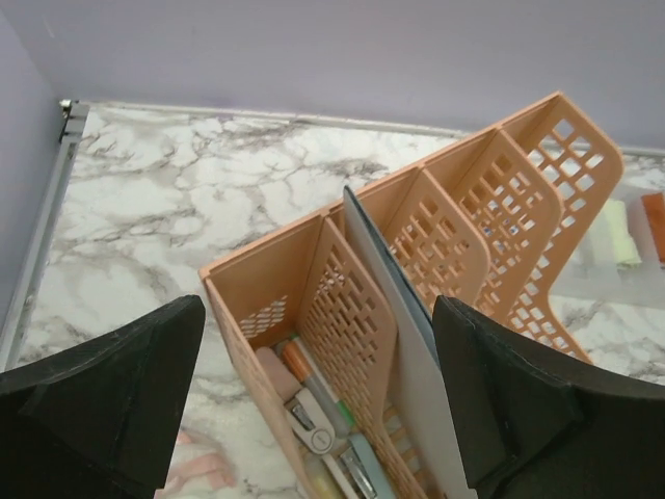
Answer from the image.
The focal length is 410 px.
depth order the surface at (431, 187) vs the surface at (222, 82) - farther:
the surface at (222, 82)
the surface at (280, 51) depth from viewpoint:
53.3 centimetres
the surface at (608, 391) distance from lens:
6.1 centimetres
